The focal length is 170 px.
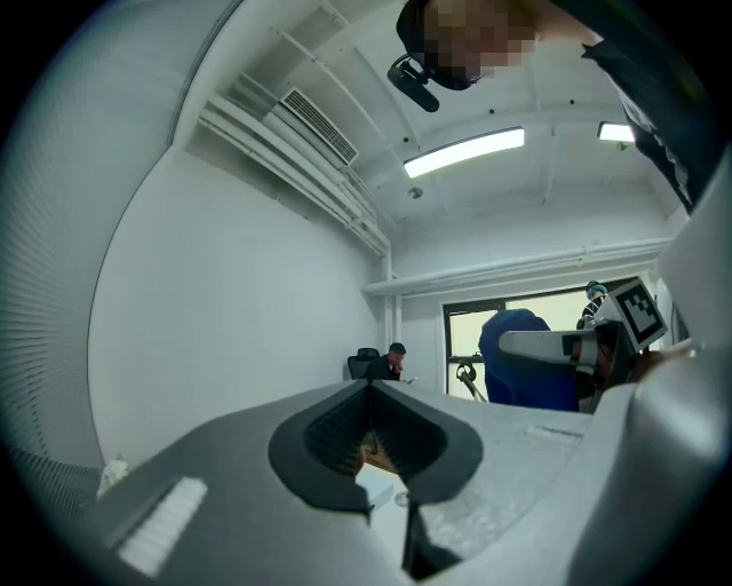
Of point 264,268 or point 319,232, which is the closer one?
point 264,268

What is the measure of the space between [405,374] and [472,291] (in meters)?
1.65

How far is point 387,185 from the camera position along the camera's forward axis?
224.5 cm

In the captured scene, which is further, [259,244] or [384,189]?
[384,189]

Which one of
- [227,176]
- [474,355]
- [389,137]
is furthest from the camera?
[474,355]

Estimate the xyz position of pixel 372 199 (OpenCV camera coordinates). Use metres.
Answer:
(0.056, -1.319, 2.236)

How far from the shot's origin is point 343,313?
7.579 feet

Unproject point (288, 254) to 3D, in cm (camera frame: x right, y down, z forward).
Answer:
(-83.3, -41.0, 168.8)

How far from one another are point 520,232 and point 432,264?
4.573 feet

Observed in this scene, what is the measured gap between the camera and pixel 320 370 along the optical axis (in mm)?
1835

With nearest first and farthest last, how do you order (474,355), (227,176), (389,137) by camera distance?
(227,176)
(389,137)
(474,355)

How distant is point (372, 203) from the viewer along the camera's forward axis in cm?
234.7

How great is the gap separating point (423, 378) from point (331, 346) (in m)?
1.46

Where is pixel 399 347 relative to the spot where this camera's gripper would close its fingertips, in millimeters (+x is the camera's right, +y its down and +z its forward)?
(350, 560, 1786)

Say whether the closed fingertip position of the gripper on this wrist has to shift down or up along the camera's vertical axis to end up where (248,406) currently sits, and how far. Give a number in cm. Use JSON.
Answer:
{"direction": "down", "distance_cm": 89.4}

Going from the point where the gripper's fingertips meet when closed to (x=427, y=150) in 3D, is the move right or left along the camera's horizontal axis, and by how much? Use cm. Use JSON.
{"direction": "right", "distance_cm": 68.7}

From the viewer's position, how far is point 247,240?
1319 mm

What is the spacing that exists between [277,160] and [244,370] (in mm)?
1847

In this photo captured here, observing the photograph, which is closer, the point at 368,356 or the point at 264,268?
the point at 264,268

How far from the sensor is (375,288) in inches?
104.59

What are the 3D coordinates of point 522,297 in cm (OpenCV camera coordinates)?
(224.2, 4.9, 202.1)

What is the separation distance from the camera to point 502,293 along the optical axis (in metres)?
2.15

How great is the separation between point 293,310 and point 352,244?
1.51 meters

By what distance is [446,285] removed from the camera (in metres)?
2.33

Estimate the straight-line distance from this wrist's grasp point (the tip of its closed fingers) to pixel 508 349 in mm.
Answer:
126

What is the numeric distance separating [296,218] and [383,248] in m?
1.49

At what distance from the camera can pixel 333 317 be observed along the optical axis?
2.13 metres
